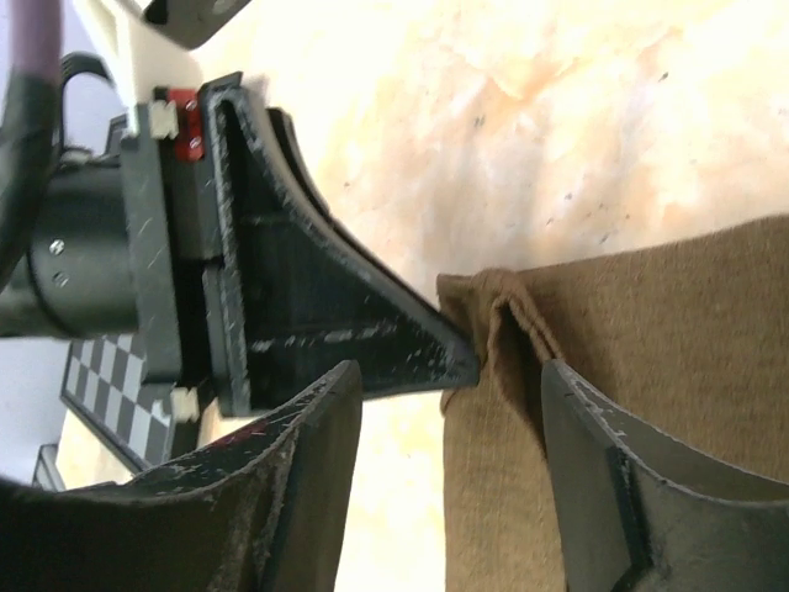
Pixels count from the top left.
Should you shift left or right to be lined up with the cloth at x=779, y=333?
right
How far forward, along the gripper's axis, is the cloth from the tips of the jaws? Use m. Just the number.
0.012
